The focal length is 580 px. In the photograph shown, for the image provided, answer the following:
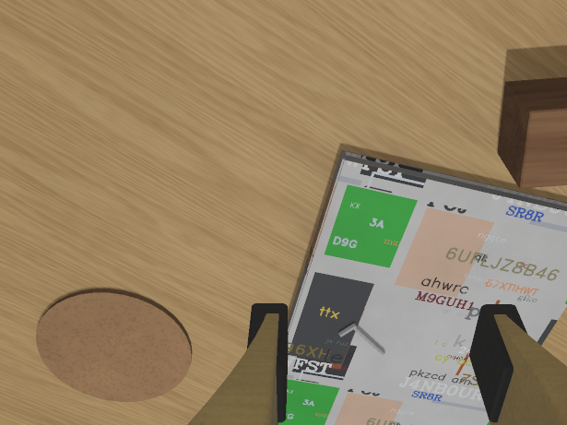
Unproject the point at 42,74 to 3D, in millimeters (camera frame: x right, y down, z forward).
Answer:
(-123, -71, 304)

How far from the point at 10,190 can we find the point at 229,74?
0.147m

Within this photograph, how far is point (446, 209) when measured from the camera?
32.5 centimetres

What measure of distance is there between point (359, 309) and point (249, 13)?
19.0 cm

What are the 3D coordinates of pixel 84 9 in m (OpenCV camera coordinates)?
(-0.096, -0.098, 0.286)

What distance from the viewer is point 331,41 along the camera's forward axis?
0.289m

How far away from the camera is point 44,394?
1.425 feet

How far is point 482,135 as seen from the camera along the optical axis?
313 mm

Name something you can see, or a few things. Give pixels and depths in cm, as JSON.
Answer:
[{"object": "coaster", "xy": [114, 345], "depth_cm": 40.0}, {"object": "cube", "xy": [556, 131], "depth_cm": 26.6}, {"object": "hex key", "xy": [363, 336], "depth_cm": 37.5}, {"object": "book", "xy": [421, 296], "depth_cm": 36.0}]

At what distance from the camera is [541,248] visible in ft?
1.107

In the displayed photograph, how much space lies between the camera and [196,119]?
0.314 meters

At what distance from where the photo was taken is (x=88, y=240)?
1.178 ft

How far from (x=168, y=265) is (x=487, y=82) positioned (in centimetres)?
21.7

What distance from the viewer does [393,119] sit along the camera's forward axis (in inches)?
12.20

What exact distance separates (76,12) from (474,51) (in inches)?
7.77
